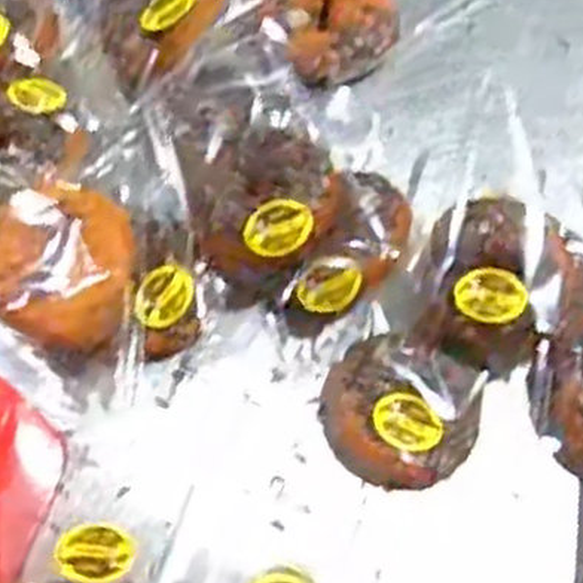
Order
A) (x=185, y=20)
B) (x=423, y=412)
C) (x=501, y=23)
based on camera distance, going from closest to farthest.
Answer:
1. (x=423, y=412)
2. (x=185, y=20)
3. (x=501, y=23)

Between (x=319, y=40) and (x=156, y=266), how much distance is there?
21.3cm

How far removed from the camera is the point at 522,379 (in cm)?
67.9

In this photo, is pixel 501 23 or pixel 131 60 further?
pixel 501 23

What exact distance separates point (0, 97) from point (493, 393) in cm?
38.0

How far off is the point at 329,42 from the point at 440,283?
21.1 centimetres

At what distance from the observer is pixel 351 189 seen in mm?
685

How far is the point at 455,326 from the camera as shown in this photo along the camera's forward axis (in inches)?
26.16

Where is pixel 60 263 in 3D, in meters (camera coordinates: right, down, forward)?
(-0.136, -0.016, 0.652)

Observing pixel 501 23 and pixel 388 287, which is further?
pixel 501 23

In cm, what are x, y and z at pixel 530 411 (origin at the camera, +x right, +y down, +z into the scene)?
(14.5, 7.3, 67.6)

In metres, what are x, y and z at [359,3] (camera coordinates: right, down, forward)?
(0.048, -0.206, 0.797)

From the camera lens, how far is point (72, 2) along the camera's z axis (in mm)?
808

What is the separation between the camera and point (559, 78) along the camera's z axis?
802mm

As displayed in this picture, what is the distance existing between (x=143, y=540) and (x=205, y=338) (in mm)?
128

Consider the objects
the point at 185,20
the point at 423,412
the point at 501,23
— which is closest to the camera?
the point at 423,412

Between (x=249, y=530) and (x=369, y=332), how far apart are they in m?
0.14

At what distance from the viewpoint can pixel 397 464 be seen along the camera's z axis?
66.2 cm

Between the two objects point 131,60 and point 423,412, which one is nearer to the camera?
point 423,412

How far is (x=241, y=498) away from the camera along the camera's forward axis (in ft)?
2.16

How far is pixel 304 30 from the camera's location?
2.550ft

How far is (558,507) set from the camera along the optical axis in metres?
0.66

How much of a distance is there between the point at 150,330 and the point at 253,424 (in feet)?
0.28
